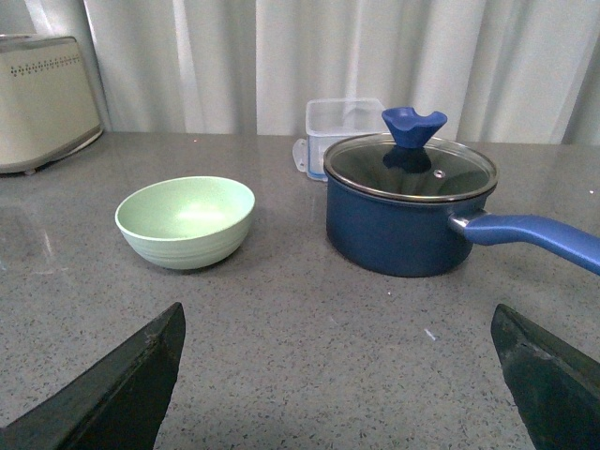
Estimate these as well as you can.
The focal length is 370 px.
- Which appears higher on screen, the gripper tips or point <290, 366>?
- The gripper tips.
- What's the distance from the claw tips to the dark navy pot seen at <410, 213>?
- 23.0 cm.
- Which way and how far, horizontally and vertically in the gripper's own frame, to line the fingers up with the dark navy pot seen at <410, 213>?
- Right by 8.3 cm and down by 7.5 cm.
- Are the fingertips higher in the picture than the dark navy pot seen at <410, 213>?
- No.
